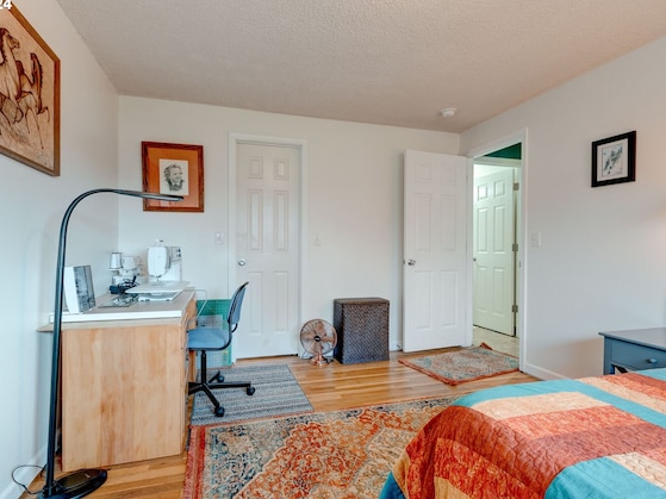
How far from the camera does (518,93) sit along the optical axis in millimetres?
2873

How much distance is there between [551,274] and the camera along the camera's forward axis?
9.16 feet

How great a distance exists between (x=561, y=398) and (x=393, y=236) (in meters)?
2.82

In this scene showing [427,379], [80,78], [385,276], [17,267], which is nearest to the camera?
[17,267]

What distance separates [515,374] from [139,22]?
367cm

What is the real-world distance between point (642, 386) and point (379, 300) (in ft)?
7.95

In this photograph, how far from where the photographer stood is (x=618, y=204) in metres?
2.31

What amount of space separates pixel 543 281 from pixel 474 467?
7.96 feet

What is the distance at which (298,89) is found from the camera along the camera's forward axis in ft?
9.43

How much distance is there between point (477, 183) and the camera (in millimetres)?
4849

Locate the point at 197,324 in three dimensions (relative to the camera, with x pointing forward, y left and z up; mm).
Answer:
(3138, 1188, -658)

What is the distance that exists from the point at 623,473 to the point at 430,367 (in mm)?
2576

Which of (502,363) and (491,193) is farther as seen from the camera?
(491,193)

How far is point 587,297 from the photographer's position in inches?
98.7

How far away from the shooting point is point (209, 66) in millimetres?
2508

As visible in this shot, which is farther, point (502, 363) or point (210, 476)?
point (502, 363)

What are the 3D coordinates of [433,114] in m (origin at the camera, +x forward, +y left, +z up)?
(3.40, -0.96, 1.29)

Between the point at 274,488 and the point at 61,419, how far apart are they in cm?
120

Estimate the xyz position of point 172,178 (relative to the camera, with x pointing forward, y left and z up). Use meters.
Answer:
(3.14, 1.41, 0.63)

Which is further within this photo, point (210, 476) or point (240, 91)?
point (240, 91)

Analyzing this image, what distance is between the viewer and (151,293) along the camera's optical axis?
224 cm

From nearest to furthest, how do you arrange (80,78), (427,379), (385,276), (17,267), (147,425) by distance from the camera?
1. (17,267)
2. (147,425)
3. (80,78)
4. (427,379)
5. (385,276)

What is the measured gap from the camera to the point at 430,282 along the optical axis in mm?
3669
